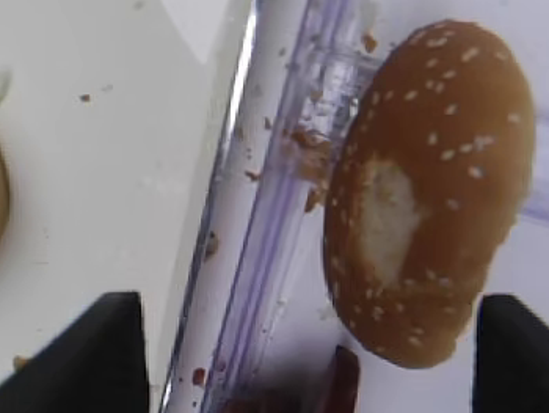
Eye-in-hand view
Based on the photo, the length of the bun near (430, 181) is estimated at 3.1 inches.
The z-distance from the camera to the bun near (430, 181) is 6.2 inches.
